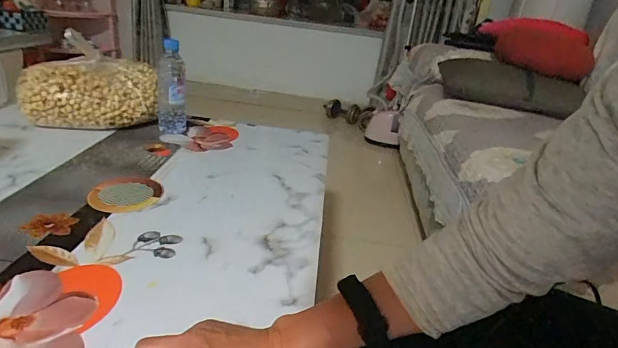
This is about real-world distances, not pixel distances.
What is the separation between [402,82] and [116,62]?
1784mm

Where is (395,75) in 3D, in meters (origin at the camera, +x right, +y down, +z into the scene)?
(0.546, -0.618, 2.546)

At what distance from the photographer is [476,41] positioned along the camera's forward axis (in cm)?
230.3

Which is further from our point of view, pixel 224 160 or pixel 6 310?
pixel 224 160

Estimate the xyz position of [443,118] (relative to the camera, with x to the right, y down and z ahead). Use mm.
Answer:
(527, -216, 1579)

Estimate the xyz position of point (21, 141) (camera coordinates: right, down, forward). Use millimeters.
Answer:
(-606, -69, 851)

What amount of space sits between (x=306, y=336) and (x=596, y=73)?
6.859ft

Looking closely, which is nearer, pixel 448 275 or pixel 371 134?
pixel 448 275

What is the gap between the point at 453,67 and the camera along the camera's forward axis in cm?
203.7

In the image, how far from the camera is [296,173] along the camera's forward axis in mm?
853

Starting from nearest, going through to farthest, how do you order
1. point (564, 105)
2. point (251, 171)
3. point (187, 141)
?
point (251, 171) < point (187, 141) < point (564, 105)

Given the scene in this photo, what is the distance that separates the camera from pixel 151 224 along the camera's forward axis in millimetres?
618

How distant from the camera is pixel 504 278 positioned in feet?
1.202

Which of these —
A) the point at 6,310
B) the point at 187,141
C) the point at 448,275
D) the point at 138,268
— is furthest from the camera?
the point at 187,141

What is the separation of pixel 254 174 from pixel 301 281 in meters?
0.344

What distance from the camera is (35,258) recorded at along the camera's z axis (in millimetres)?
515

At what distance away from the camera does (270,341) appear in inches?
14.58

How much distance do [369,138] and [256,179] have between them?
6.384 feet

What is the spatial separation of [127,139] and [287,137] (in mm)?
385

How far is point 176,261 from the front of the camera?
0.545m

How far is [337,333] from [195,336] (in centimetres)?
12.8

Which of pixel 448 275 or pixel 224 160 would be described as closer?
pixel 448 275

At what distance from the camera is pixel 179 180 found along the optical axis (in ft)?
2.504
